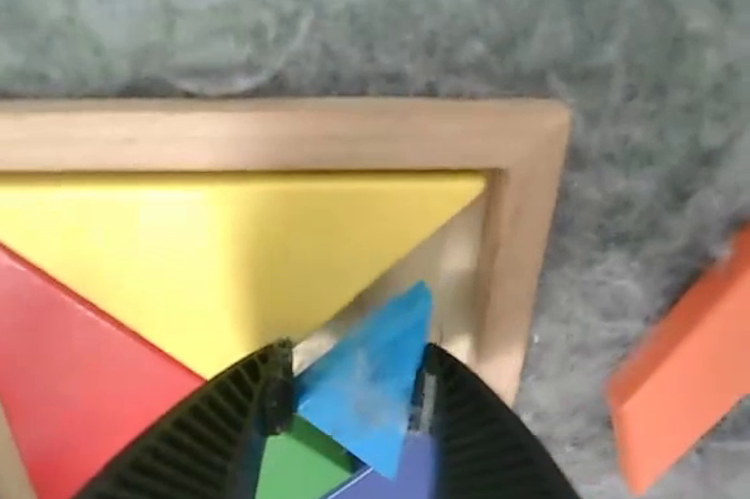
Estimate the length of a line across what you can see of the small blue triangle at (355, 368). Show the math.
True span ≈ 1.9 cm
Edge pixels: (317, 360), (413, 381)
Span in pixels = √((413 − 317)² + (381 − 360)²) = 98 px
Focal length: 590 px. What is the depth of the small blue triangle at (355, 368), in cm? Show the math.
Distance = focal length × true span ÷ span in pixels = 590 × 1.9 ÷ 98 = 11.4 cm
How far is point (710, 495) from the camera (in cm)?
16.3
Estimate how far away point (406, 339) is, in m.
0.111
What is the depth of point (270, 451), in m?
0.136
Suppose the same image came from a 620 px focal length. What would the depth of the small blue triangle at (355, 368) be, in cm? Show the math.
Distance = focal length × true span ÷ span in pixels = 620 × 1.9 ÷ 98 = 12.0 cm
